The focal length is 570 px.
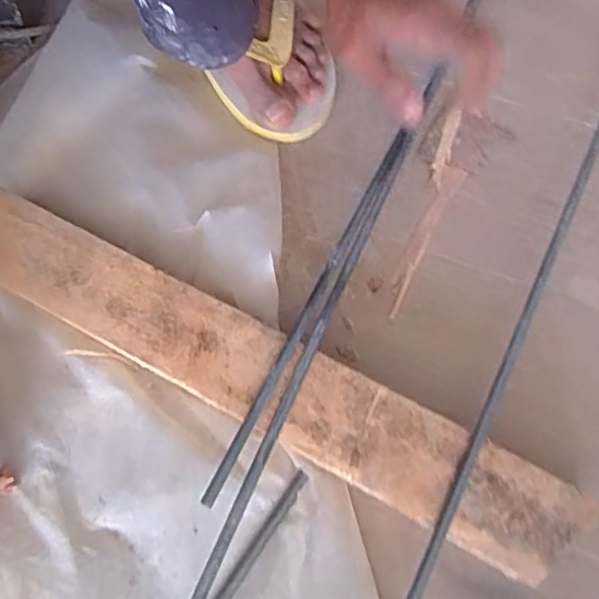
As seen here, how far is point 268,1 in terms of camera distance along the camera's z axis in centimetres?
40.7

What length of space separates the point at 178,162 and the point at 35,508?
0.231 metres

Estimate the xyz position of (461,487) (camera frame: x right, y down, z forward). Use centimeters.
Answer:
(8.7, 9.8, 32.6)

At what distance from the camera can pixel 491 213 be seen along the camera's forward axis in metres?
0.412

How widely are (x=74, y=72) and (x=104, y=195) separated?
109 mm

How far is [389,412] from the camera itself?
337 mm

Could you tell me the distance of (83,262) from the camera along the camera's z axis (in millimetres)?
355

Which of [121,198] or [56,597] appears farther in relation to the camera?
[121,198]

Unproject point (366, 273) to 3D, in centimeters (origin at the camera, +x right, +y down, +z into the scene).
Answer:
(4.6, -2.1, 39.8)

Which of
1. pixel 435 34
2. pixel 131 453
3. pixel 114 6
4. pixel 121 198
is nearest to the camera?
pixel 435 34

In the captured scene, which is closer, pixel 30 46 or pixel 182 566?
pixel 182 566

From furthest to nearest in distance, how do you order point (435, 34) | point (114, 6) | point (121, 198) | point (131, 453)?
1. point (114, 6)
2. point (121, 198)
3. point (131, 453)
4. point (435, 34)

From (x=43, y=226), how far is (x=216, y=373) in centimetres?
14.9

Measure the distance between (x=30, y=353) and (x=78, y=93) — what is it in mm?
193

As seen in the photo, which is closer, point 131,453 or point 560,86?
point 131,453

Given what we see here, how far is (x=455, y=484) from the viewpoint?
0.327 m

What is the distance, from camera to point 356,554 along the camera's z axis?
0.346 m

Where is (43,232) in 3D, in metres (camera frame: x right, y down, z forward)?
(-0.165, -0.045, 0.360)

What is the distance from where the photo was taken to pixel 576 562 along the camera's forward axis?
0.353 metres

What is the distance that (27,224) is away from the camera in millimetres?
361

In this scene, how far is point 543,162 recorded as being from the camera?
0.428 meters

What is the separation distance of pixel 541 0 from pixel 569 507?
0.415 metres

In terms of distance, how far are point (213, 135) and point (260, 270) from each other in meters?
0.120
